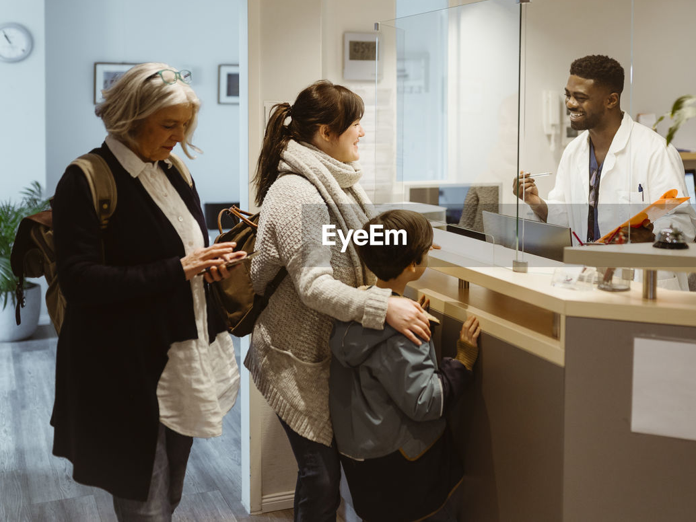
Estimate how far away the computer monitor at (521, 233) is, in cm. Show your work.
Edge pixels: (484, 225), (571, 244)
Actual span ≈ 22.2 cm
Apparent span = √((571 - 484)² + (244 - 225)²) = 89 px
Focal length ≈ 760 px
Distance from the camera = focal length · actual span / apparent span = 760 · 22.2 / 89 = 189.6 cm
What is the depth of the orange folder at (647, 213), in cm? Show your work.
Edge pixels: (594, 242), (677, 190)
Actual span ≈ 23.3 cm
Apparent span = √((677 - 594)² + (242 - 190)²) = 98 px
Distance from the camera = focal length · actual span / apparent span = 760 · 23.3 / 98 = 180.7 cm
